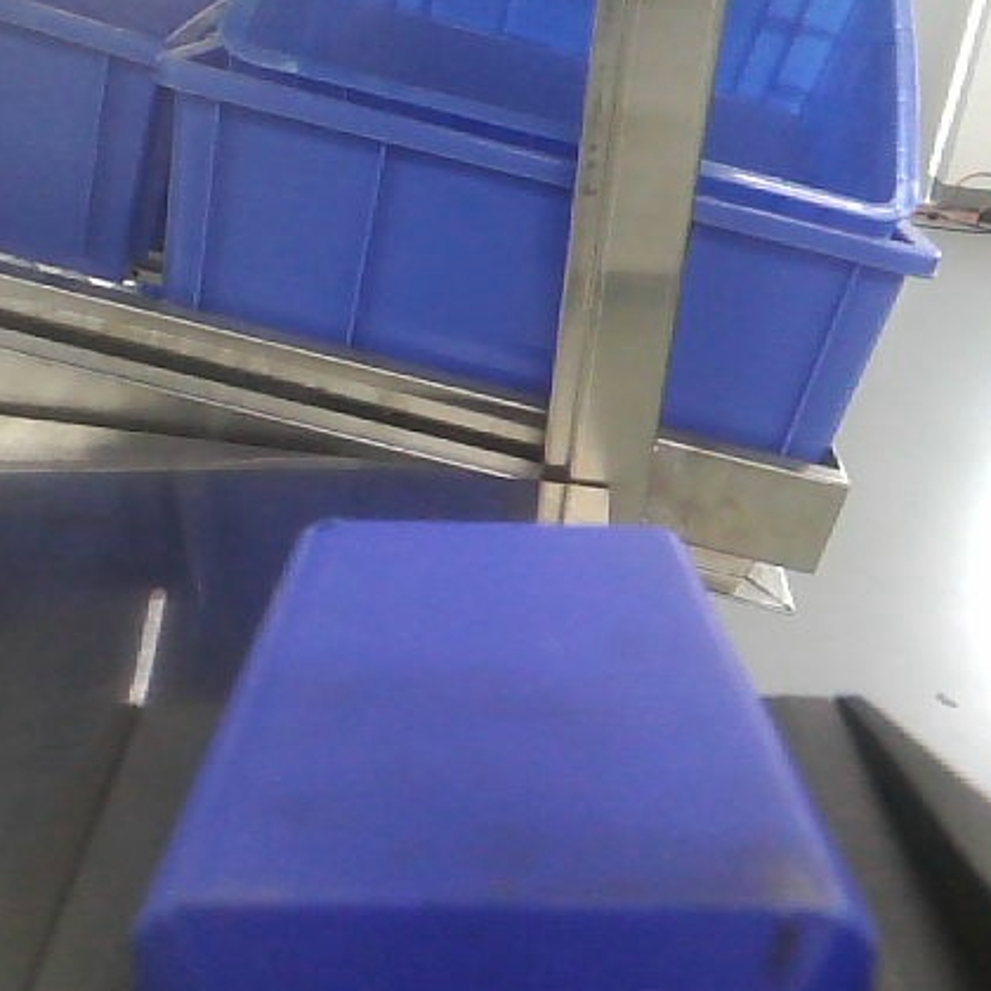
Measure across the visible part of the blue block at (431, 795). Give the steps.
Real span ≈ 3.9 cm
Opposite edges: (192, 795), (803, 795)
Apparent span = 803 - 192 = 611 px
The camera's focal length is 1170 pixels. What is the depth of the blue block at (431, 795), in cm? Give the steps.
Depth = focal length * real span / apparent span = 1170 * 3.9 / 611 = 7.5 cm
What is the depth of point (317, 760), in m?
0.08
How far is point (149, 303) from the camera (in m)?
0.72
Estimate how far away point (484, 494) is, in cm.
66.1
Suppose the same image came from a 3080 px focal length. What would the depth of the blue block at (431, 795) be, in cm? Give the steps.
Depth = focal length * real span / apparent span = 3080 * 3.9 / 611 = 19.7 cm
